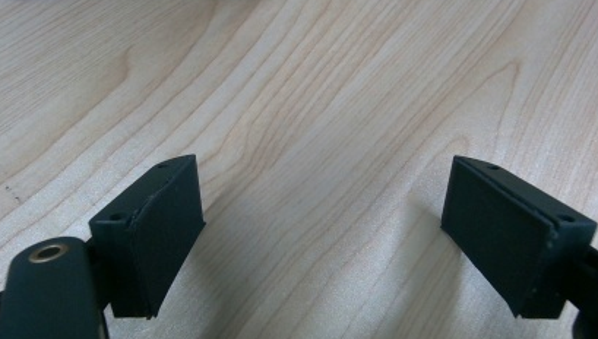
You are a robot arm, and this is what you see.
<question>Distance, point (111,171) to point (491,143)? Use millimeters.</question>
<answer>136 mm</answer>
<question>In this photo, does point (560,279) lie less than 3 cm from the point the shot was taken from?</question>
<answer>No</answer>
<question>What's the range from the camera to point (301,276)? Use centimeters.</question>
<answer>9.4 cm</answer>
